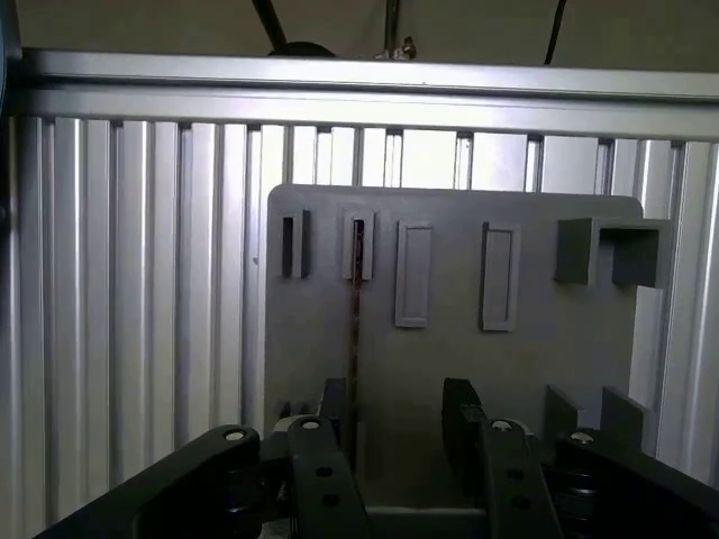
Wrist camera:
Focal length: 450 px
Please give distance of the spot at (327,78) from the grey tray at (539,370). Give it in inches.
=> It's about 7.9 in.
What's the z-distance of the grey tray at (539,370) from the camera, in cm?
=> Close to 24.7 cm.
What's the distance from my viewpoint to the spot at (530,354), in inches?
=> It's roughly 9.7 in from the lens.
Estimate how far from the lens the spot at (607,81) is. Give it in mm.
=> Roughly 243 mm.
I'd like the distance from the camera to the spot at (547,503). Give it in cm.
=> The camera is 7.8 cm from the spot at (547,503).
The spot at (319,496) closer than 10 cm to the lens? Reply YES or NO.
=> YES
